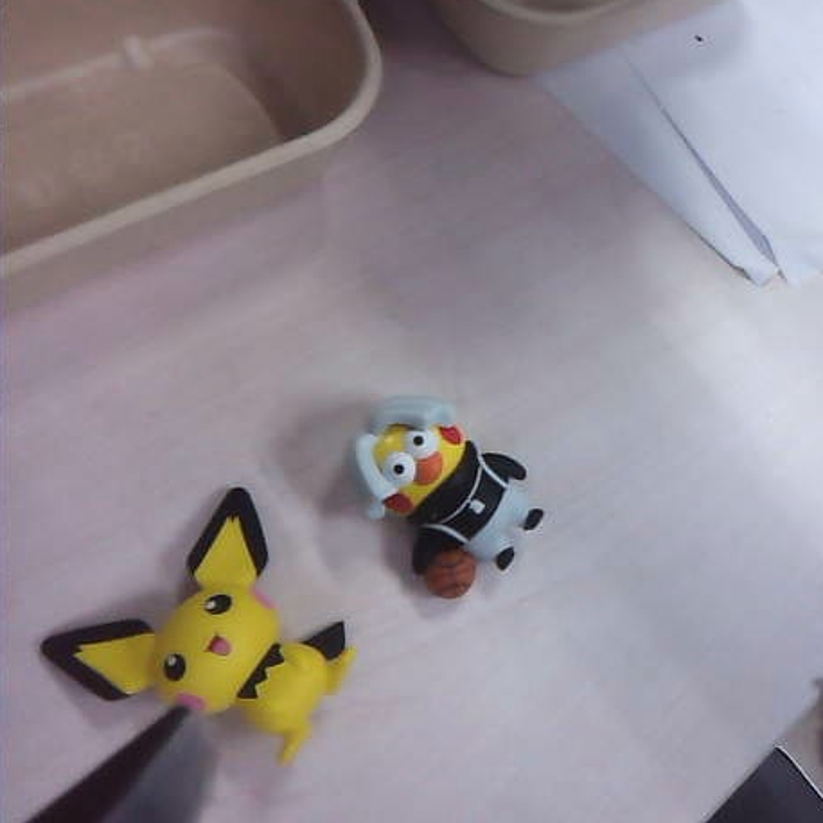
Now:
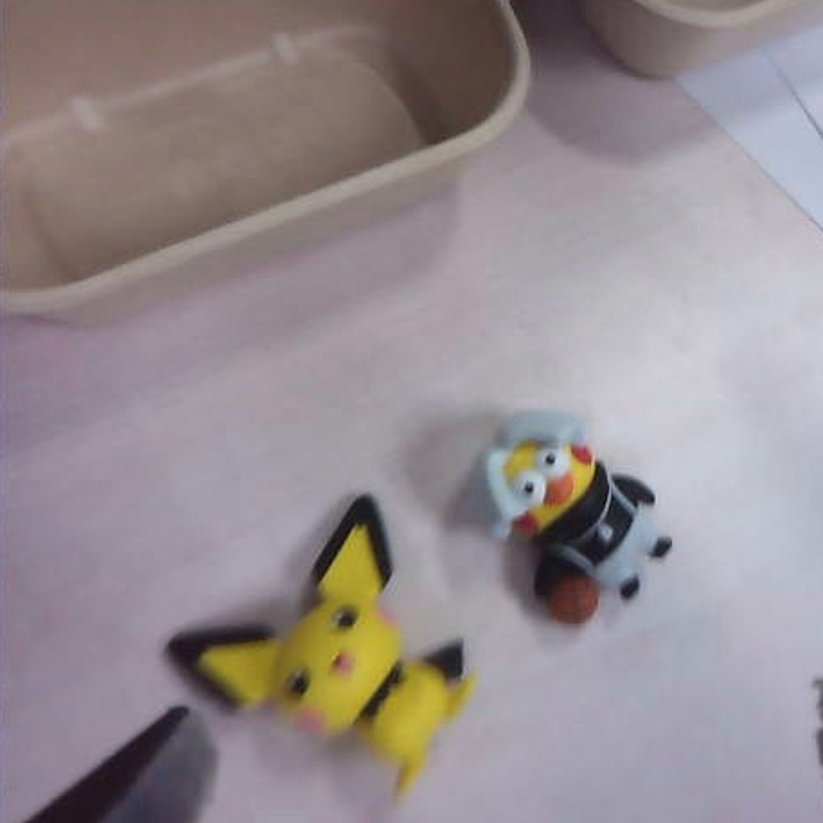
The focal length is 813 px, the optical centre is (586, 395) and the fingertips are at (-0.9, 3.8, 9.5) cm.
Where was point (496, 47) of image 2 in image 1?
[348, 47]
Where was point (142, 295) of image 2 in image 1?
out of view
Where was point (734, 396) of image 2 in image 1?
[601, 374]
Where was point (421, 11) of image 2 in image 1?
[272, 13]
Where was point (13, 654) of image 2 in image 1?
out of view
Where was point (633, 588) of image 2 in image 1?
[508, 559]
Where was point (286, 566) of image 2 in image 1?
[161, 562]
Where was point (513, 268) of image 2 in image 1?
[380, 261]
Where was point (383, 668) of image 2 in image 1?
[260, 649]
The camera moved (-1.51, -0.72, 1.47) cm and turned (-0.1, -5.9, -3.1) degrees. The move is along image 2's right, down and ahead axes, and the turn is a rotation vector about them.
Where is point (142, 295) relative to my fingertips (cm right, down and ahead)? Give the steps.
Match in image 1: out of view, so can't triangulate
Depth ~ 23.3 cm
Right of the camera = (x - centre x) * depth / focal length = (142 - 586) * 23.3 / 813 = -12.7 cm
Down from the camera = (y - centre y) * depth / focal length = (295 - 395) * 23.3 / 813 = -2.9 cm
From the fingertips = (right, down, depth) - fingertips = (-12.7, -2.9, 23.3) - (-0.9, 3.8, 9.5) = (-11.8, -6.7, 13.8) cm
Is that point where the fingertips would close? no
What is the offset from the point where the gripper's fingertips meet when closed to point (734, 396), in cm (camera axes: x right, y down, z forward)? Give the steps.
Match in image 1: (601, 374)
Lens distortion: small
With the camera's turn undone = (601, 374) rotated by (0.1, 5.9, 3.1) degrees = (686, 376)
Shift in x = 686 - 734 = -48 px
Pixels from centre = 686 - 586 = 100 px
Depth = (focal length * move right - pixels from centre * move ahead) / shift = (813 * (-1.51) - 100 * 1.47) / (-48) = (-1227.63 - 147) / (-48) = -1374.63 / (-48) = 28.6 cm
Right of the camera = (x - centre x) * depth / focal length = (734 - 586) * 28.6 / 813 = 5.2 cm
Down from the camera = (y - centre y) * depth / focal length = (396 - 395) * 28.6 / 813 = 0.0 cm
From the fingertips = (right, down, depth) - fingertips = (5.2, 0.0, 28.6) - (-0.9, 3.8, 9.5) = (6.1, -3.8, 19.1) cm
Is that point where the fingertips would close? no
